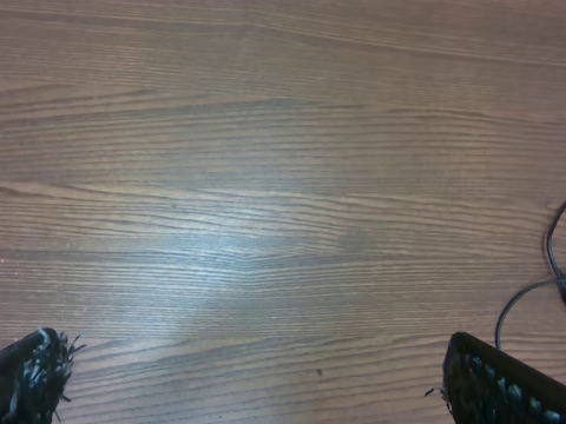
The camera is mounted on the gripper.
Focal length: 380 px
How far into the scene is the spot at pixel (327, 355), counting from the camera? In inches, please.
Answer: around 16.5 in
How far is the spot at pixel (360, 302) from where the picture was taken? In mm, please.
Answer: around 439 mm
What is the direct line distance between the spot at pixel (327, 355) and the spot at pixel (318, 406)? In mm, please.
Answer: around 53 mm
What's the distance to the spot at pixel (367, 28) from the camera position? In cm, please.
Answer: around 52.3 cm
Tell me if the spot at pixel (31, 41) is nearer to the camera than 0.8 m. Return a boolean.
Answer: true
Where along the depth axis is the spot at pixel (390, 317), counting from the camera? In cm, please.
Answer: around 44.2 cm
